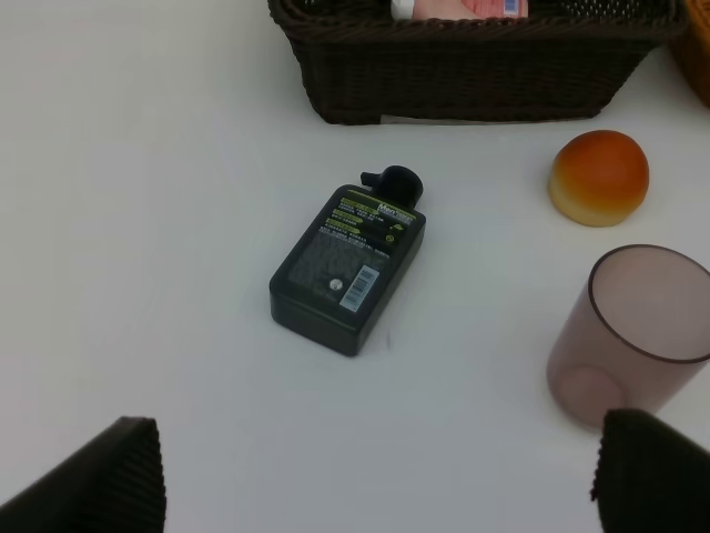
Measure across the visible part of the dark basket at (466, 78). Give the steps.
Actual size ~ 24.6 cm
Opposite edges: (298, 62), (639, 62)
Apparent size = 639 - 298 = 341 px
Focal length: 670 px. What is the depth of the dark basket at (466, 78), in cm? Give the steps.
Distance = focal length * actual size / apparent size = 670 * 24.6 / 341 = 48.3 cm
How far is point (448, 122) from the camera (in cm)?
53.8
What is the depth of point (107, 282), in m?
0.431
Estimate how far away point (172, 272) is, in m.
0.439
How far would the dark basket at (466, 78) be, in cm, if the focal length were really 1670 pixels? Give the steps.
Distance = focal length * actual size / apparent size = 1670 * 24.6 / 341 = 120.5 cm
